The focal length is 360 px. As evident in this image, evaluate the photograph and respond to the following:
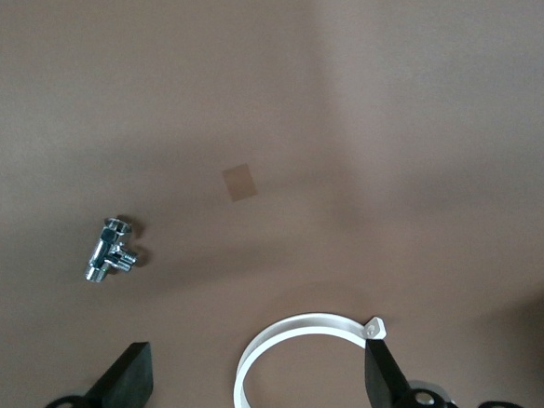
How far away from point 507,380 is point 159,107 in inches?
17.54

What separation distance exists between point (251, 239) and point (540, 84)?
286 mm

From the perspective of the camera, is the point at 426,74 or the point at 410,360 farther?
the point at 410,360

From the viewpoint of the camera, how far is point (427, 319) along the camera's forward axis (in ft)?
1.17

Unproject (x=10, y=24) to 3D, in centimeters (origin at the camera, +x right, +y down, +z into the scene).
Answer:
(-20.4, -14.0, 29.0)

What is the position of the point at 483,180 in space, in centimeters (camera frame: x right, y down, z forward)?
(19.3, -2.2, 32.1)

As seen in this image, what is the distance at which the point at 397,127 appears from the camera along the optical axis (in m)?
0.31

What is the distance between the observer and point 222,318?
1.160 feet

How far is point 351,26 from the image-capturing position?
0.29 metres

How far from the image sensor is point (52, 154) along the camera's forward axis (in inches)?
12.37

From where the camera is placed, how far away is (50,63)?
0.974 ft

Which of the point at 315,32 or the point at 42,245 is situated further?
the point at 42,245

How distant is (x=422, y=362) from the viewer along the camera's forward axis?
0.37 metres

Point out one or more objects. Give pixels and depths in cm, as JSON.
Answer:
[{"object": "white curved plastic strip", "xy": [290, 333], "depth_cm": 33.7}, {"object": "small chrome valve fitting", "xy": [112, 249], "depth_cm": 32.2}]

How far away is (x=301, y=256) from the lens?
338 millimetres

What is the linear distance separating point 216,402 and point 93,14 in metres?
0.38

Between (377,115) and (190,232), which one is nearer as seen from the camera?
(377,115)

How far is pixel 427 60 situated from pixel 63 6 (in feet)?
0.96
